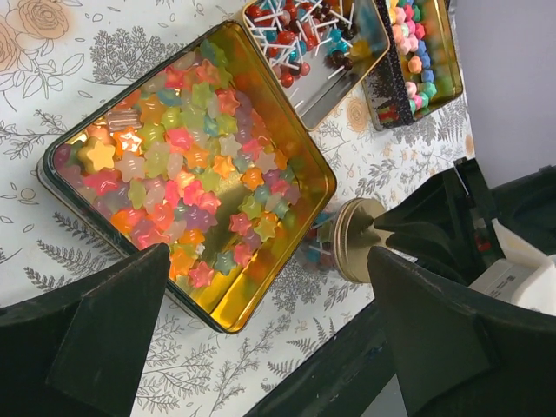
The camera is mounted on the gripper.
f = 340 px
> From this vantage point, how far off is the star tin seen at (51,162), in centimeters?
17.7 cm.
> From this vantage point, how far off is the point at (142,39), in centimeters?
25.8 cm.
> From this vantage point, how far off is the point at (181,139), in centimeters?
26.2 cm.
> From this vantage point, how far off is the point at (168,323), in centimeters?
26.8 cm.
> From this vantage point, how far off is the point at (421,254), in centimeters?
29.5 cm.
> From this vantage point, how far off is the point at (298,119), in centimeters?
29.0 cm.
